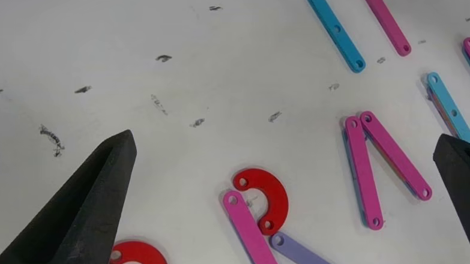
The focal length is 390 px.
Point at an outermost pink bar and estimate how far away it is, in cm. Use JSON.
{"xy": [382, 139], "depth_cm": 45.4}
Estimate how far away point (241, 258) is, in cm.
38.4
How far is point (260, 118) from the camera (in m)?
0.42
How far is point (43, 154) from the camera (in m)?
0.35
